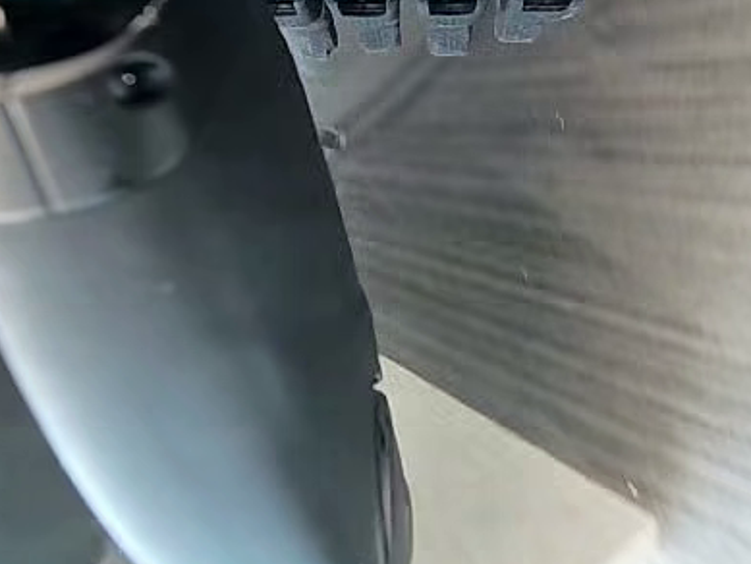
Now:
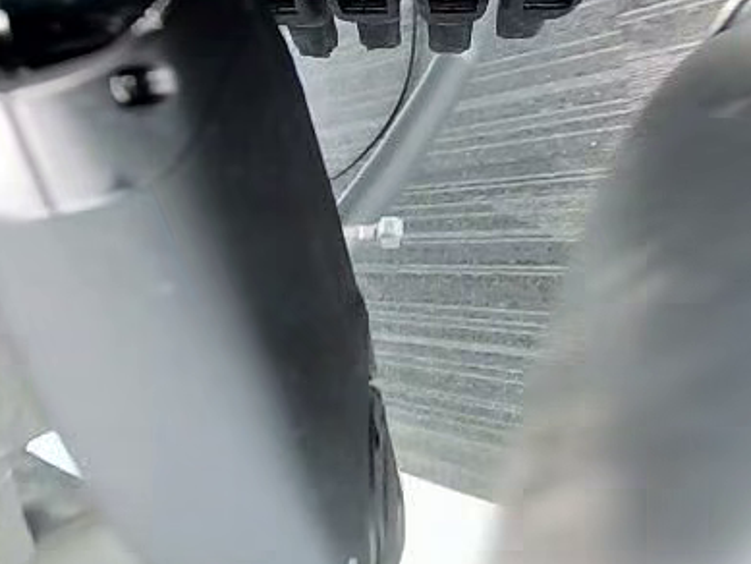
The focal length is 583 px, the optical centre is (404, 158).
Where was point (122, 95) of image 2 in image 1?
on the gripper
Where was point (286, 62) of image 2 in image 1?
on the gripper
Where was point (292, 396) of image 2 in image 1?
on the gripper
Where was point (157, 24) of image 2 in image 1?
on the gripper
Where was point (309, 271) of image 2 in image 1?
on the gripper
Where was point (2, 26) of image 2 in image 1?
on the gripper
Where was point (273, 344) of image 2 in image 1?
on the gripper
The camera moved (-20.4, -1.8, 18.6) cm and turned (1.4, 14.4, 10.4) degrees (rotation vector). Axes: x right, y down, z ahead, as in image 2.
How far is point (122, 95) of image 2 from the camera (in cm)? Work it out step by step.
In image 1: it moves with the camera, so can't triangulate
Depth by eye ≈ 5.0 cm
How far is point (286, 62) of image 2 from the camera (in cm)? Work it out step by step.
In image 1: it moves with the camera, so can't triangulate
Depth by eye ≈ 7.0 cm
